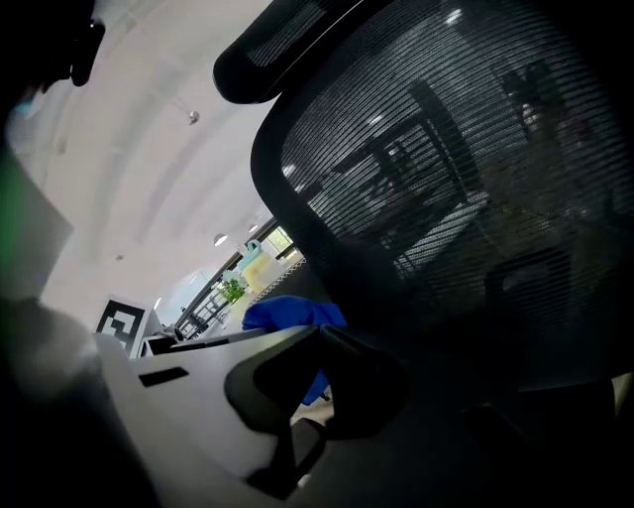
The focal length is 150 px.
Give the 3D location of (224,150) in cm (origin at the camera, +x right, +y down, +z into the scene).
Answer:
(-236.9, -247.6, 286.4)

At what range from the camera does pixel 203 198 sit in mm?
3602

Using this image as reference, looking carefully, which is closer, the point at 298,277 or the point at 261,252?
the point at 298,277

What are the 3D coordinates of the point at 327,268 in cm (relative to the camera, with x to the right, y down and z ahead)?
(0.7, 2.0, 18.4)

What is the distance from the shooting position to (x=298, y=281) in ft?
0.92

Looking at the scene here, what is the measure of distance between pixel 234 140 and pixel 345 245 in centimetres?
435.2

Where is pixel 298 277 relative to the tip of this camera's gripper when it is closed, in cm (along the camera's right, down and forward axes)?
(-3.6, -0.5, 17.1)

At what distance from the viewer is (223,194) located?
411.4 cm

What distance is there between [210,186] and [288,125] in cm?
483.5

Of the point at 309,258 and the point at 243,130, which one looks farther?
the point at 243,130

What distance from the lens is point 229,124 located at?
2.35 m

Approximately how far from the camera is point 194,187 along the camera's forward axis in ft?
9.99

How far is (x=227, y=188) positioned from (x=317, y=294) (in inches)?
203.46

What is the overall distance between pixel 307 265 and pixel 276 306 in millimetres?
119

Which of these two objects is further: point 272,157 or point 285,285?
point 285,285

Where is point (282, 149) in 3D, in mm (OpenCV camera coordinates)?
(-46, -121, 154)

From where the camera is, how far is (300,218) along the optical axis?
0.18 m

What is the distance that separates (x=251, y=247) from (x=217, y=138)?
12.497ft

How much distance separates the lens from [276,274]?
0.43 m

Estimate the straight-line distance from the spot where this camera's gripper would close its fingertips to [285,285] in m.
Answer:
0.18

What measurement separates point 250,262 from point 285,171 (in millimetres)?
318

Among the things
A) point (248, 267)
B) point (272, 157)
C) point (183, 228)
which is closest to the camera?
point (272, 157)

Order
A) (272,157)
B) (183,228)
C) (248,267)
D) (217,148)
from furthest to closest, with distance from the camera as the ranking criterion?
1. (183,228)
2. (217,148)
3. (248,267)
4. (272,157)

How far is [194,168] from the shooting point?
8.533ft

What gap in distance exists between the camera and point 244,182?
434.6 centimetres
